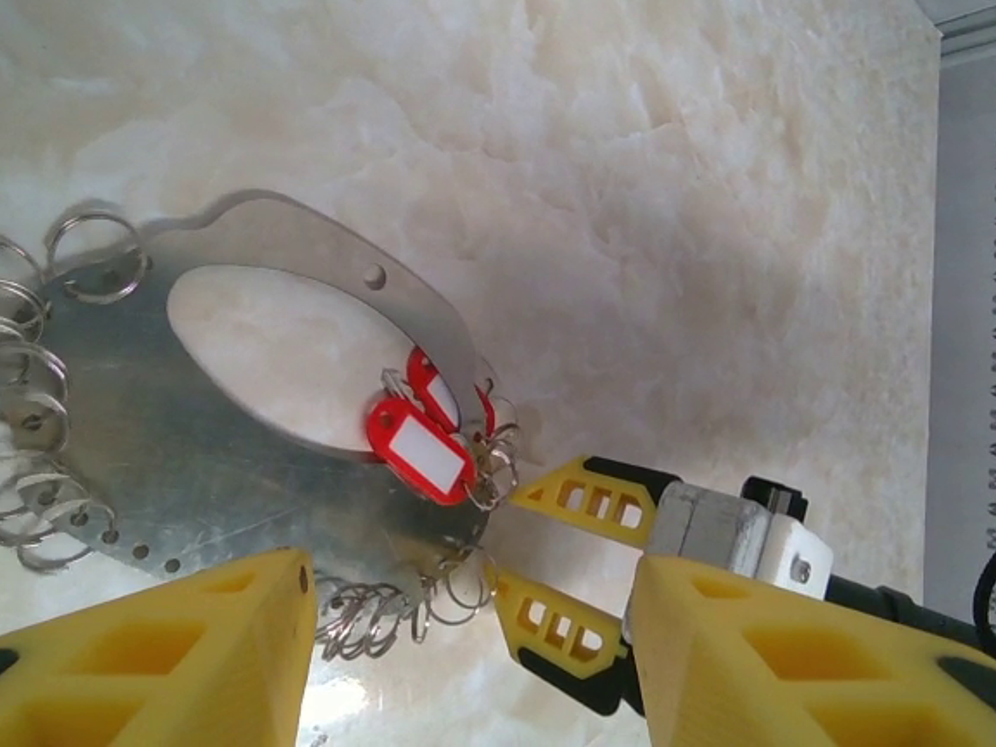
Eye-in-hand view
[request] I'm wondering whether the smaller tag located at (408, 443) is less wide than 0.04 m.
[reply] yep
[request] Which of the two, the curved silvery metal plate or the smaller tag located at (408, 443), is further from the camera?
[reply] the smaller tag
